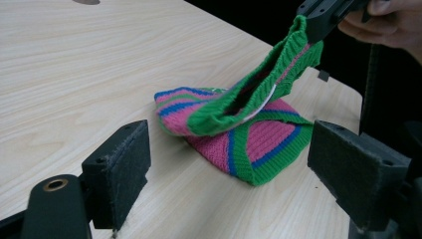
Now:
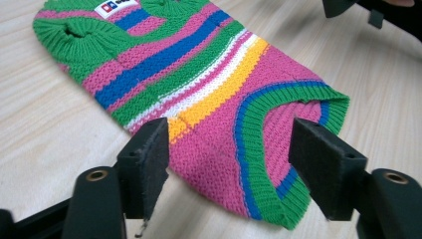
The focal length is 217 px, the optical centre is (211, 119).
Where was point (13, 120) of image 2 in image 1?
[63, 99]
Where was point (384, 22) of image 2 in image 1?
[329, 78]
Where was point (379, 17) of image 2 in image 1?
[326, 75]
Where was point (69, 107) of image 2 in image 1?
[99, 97]
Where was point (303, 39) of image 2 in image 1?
hidden
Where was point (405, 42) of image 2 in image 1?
[346, 91]
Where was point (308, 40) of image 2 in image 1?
hidden
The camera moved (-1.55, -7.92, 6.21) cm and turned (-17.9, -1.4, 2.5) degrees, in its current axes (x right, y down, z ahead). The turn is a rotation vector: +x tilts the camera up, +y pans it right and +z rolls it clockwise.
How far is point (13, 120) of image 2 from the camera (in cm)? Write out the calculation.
Same point in image 1: (63, 99)
Lens distortion: small
Without the rotation = (63, 99) rotated by (17.9, 1.4, -2.5) degrees = (57, 34)
Disparity in y = 34 - 120 = -86 px
Pixels from centre = 34 - 119 = -85 px
Depth = (focal length × move down - pixels from centre × move ahead) / disparity = (217 × (-7.92) - (-85) × 6.21) / (-86) = (-1718.64 - (-527.85)) / (-86) = -1190.79 / (-86) = 13.8 cm
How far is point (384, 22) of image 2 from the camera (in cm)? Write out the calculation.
Same point in image 1: (329, 78)
Lens distortion: small
Without the rotation = (329, 78) rotated by (17.9, 1.4, -2.5) degrees = (348, -7)
Disparity in x = 348 - 384 = -36 px
Pixels from centre = 348 - 211 = 137 px
Depth = (focal length × move right - pixels from centre × move ahead) / disparity = (217 × (-1.55) - 137 × 6.21) / (-36) = (-336.35 - 850.77) / (-36) = -1187.12 / (-36) = 33.0 cm
